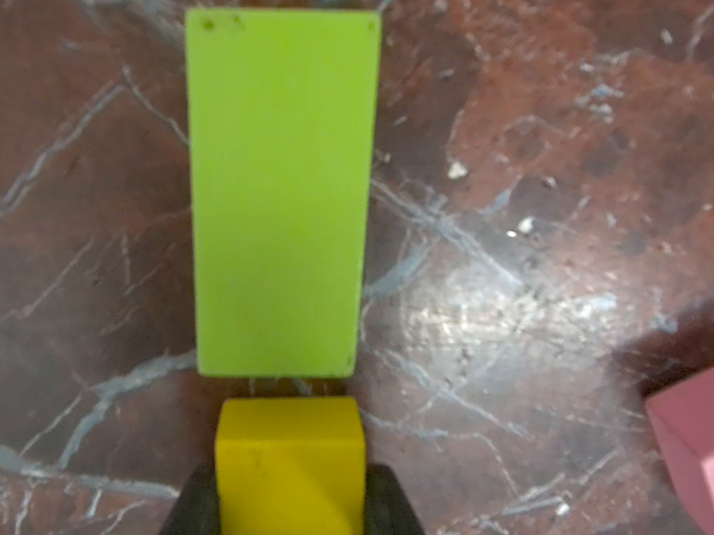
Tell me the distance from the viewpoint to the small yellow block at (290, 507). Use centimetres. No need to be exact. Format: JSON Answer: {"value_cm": 9}
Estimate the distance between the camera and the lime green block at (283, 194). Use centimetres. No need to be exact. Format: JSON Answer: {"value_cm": 7}
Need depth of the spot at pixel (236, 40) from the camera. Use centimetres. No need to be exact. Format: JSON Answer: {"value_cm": 6}
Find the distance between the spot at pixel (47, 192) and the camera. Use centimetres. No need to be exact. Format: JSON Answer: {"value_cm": 8}
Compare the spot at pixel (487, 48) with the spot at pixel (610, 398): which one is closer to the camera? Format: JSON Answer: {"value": "spot at pixel (487, 48)"}
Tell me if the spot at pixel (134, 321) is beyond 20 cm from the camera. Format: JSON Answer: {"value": false}
